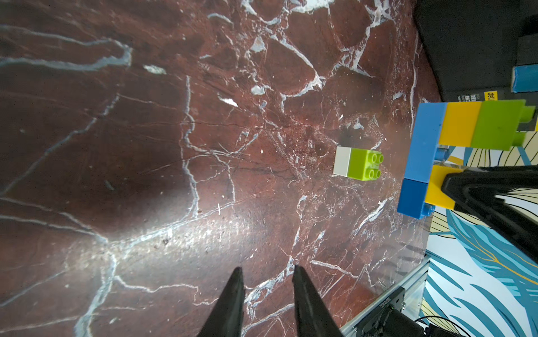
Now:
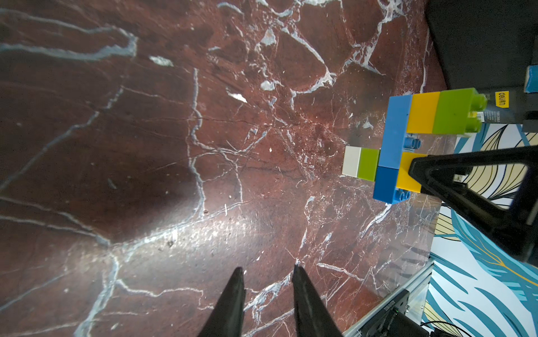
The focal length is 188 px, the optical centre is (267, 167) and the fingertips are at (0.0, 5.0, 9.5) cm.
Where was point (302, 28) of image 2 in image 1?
[290, 35]
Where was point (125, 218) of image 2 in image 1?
[122, 217]
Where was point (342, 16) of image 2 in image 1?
[330, 23]
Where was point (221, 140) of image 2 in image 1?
[213, 143]
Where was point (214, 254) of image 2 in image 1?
[208, 251]
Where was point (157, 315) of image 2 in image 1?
[154, 310]
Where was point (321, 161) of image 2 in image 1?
[312, 161]
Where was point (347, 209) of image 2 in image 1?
[340, 207]
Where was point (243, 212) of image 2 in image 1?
[236, 211]
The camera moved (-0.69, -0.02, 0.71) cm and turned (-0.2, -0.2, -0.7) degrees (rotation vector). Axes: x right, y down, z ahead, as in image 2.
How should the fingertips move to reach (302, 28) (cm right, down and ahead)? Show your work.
Match in image 1: (290, 35)
Lens distortion: small
Corrected for the turn = (290, 35) rotated by (0.2, 0.2, 0.7) degrees = (292, 34)
Disparity in x = 292 − 302 = -10 px
Pixels from centre = 292 − 267 = 25 px
Depth = (focal length × move right − pixels from centre × move ahead) / disparity = (188 × (-0.69) − 25 × 0.71) / (-10) = (-129.72 − 17.75) / (-10) = -147.47 / (-10) = 14.7 cm
Right of the camera ≈ 2.7 cm
Down from the camera ≈ -10.2 cm
From the fingertips = (right, down, depth) − fingertips = (2.7, -10.2, 14.7) − (0.0, 5.0, 9.5) = (2.7, -15.2, 5.2) cm
Would the fingertips close on that exact spot? no
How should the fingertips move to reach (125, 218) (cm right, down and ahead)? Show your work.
Match in image 1: (122, 217)
Lens distortion: small
Corrected for the turn = (122, 217) rotated by (0.2, 0.2, 0.7) degrees = (123, 214)
Disparity in y = 214 − 218 = -4 px, too small to triangulate
Depth ≈ 11.0 cm
Right of the camera ≈ -8.3 cm
Down from the camera ≈ 2.7 cm
From the fingertips = (right, down, depth) − fingertips = (-8.3, 2.7, 11.0) − (0.0, 5.0, 9.5) = (-8.3, -2.3, 1.5) cm
Would the fingertips close on that exact spot? no
